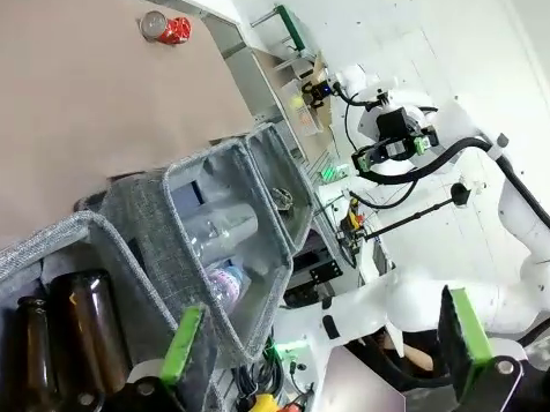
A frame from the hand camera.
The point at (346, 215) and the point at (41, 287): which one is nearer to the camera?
the point at (41, 287)
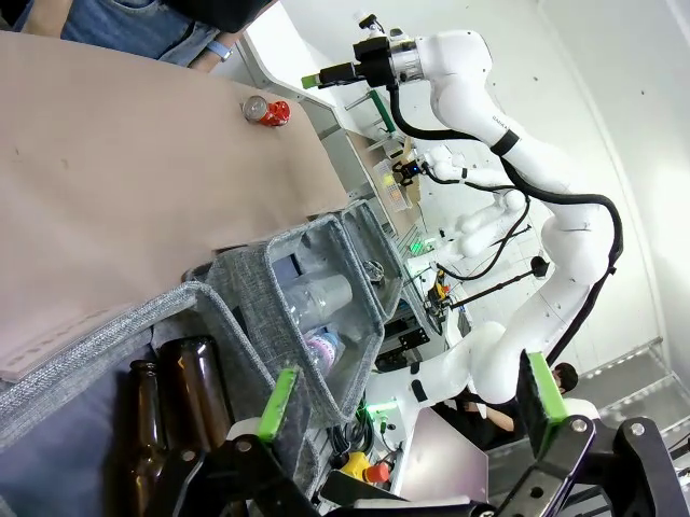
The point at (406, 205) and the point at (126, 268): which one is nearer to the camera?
the point at (126, 268)
